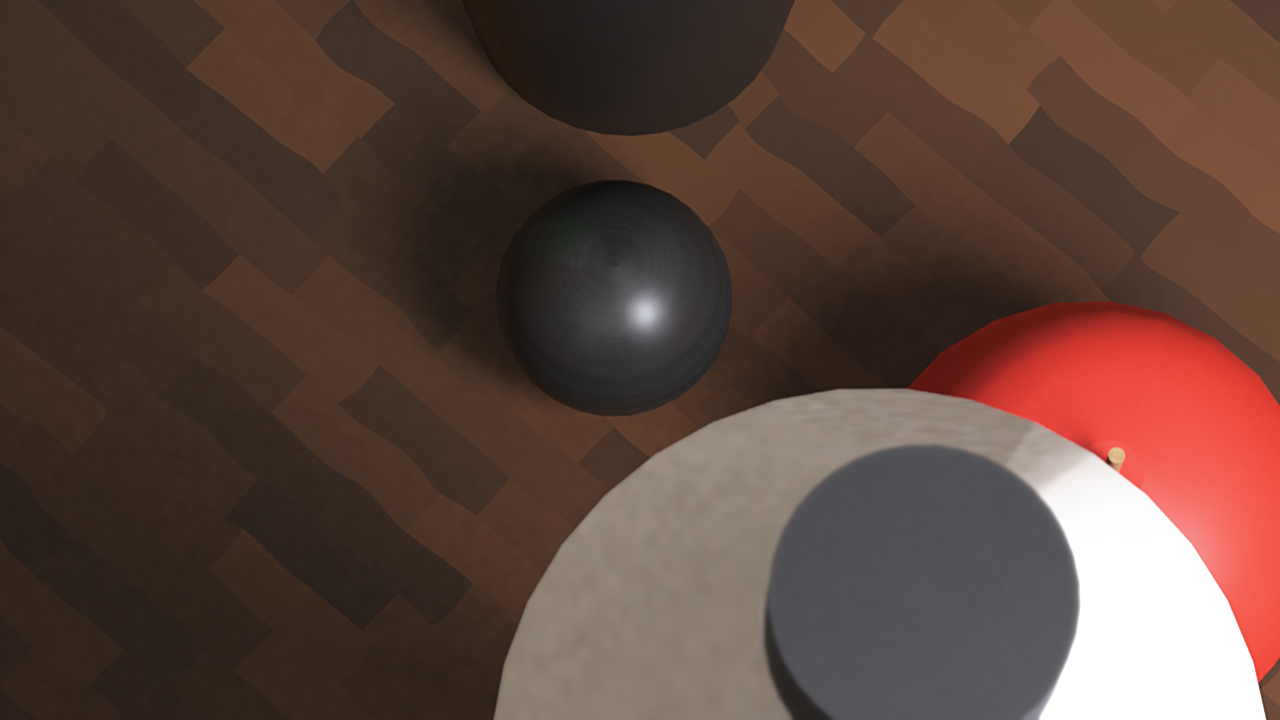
Which is farther out, the spot at (990, 337) or the spot at (1001, 499)?
A: the spot at (1001, 499) B: the spot at (990, 337)
B
Which is more close to camera, the spot at (694, 20) or the spot at (1181, 593)?
A: the spot at (1181, 593) B: the spot at (694, 20)
A
From the camera's point of view, is the ball at (614, 298) more than 1.6 metres away?
A: No B: Yes
A
Depth estimate for the spot at (519, 159), please.
A: 1.444 metres B: 2.759 metres C: 0.756 metres D: 0.396 metres
C
